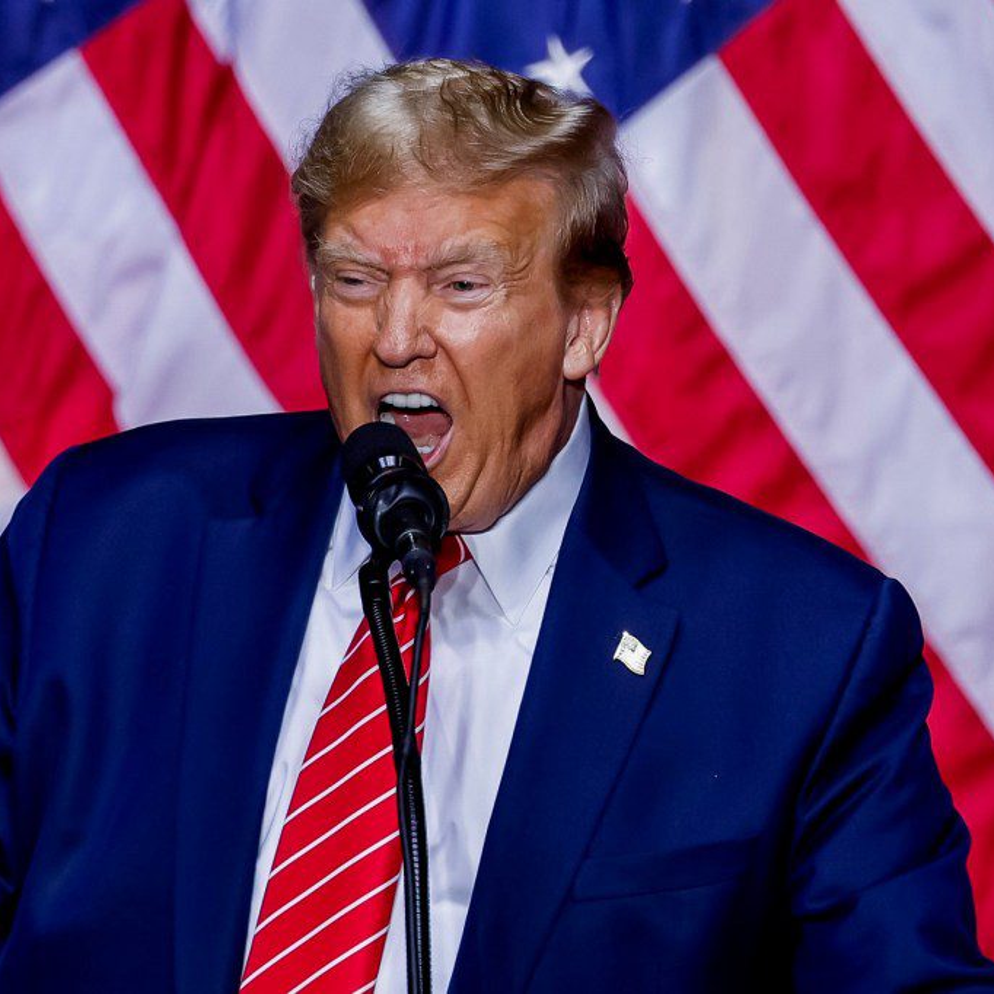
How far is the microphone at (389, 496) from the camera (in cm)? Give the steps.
Opposite edges: (347, 438), (434, 586)
True size across the view: about 8.6 cm
Size in the image = sqrt((434 - 347)^2 + (586 - 438)^2) = 172 px
Focal length: about 13900 px
Depth = focal length * true size / size in the image = 13900 * 8.6 / 172 = 695.0 cm
